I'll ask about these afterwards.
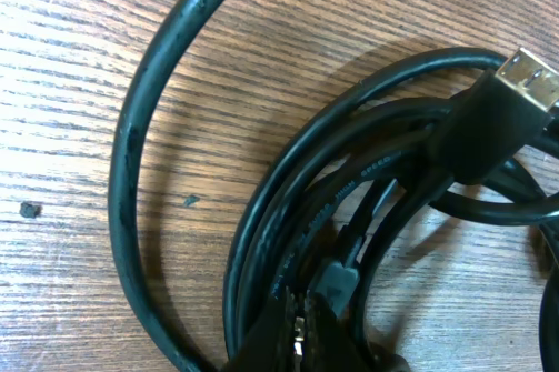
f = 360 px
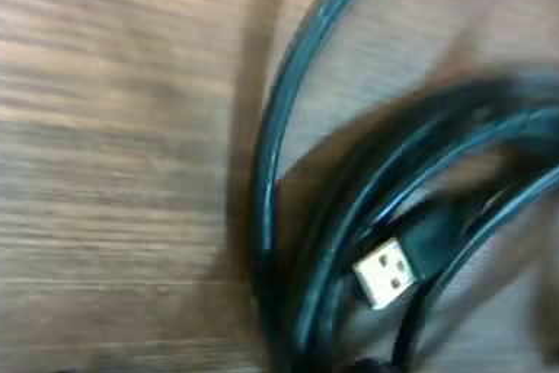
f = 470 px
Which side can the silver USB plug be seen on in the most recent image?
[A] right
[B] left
A
